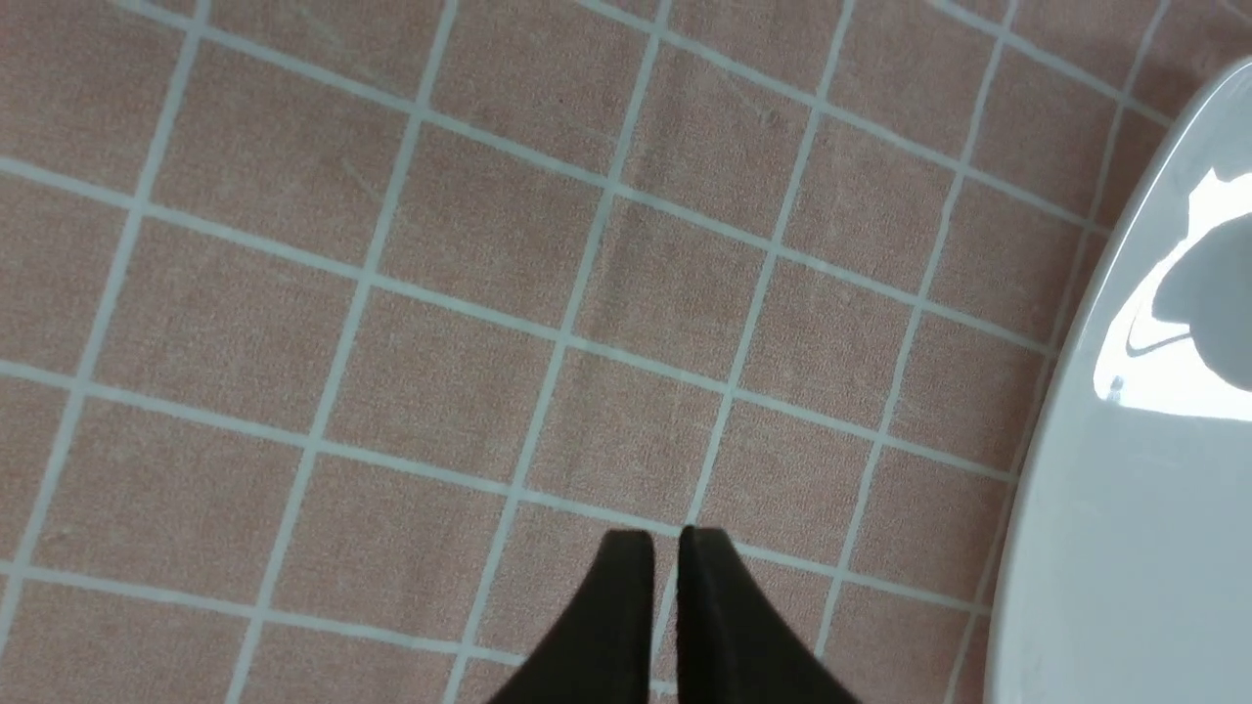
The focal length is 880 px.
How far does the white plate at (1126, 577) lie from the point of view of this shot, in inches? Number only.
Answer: 10.6
